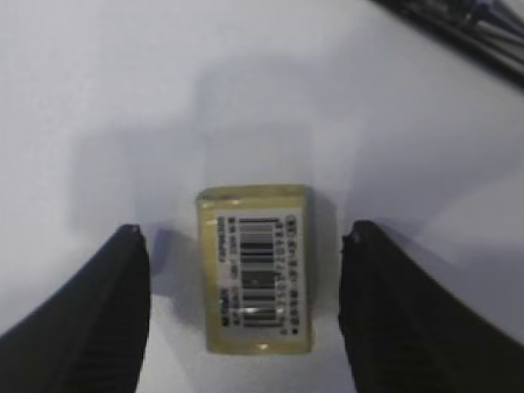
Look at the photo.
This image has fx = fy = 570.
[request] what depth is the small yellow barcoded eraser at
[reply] 11.4 cm
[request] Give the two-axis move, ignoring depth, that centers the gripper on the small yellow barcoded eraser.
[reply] Right 0.3 cm and down 0.4 cm
